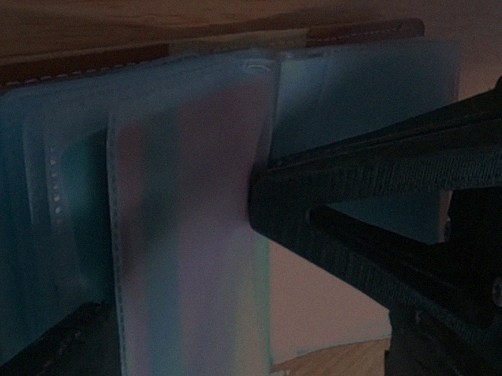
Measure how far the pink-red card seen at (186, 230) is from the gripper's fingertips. 28 millimetres
